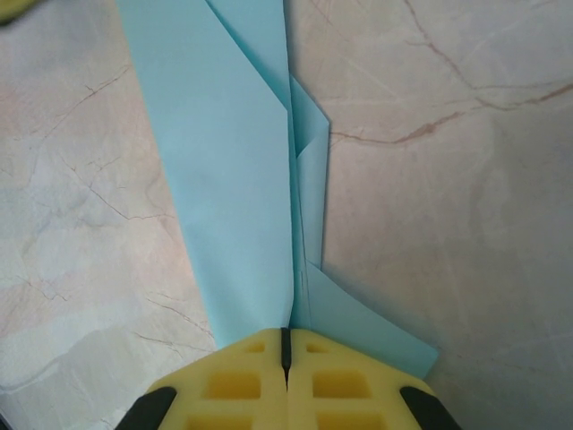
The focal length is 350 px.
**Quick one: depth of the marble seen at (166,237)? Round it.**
12 cm

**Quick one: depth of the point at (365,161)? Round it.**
7 cm

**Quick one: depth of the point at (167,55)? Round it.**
10 cm

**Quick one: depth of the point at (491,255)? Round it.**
6 cm

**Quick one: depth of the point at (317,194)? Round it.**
8 cm

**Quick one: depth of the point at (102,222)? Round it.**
15 cm

